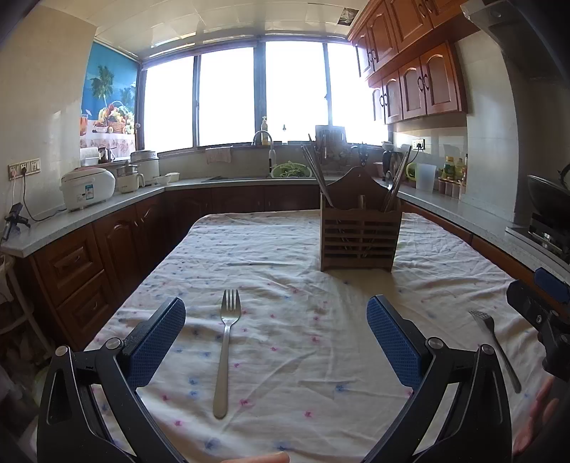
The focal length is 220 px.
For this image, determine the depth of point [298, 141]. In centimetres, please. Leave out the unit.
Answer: 189.6
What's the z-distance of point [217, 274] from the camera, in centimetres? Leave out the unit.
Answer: 38.4
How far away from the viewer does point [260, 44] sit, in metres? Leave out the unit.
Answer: 1.618
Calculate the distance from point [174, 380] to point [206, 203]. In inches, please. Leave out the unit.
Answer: 53.1
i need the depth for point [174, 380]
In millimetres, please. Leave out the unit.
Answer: 173
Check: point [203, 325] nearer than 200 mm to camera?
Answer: No
